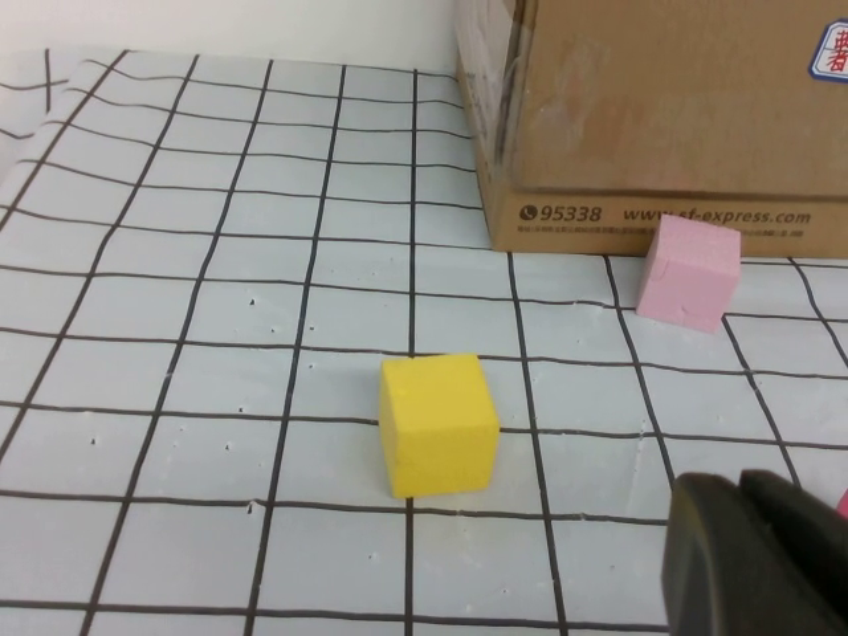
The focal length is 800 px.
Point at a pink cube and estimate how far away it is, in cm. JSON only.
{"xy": [690, 278], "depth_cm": 34.9}
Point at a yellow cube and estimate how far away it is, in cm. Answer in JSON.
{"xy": [440, 429], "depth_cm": 26.4}
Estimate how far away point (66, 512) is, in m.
0.270
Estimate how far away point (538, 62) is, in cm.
32.6
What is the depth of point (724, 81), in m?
0.338
